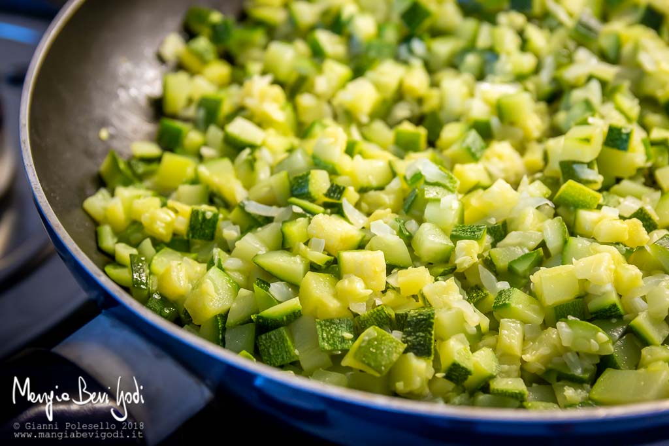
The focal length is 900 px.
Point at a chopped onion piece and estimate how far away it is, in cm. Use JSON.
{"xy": [261, 208], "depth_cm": 28.8}
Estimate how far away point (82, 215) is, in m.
0.29
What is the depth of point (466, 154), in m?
0.30
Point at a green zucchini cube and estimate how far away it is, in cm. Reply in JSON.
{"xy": [374, 352], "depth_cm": 23.6}
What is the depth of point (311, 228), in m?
0.27
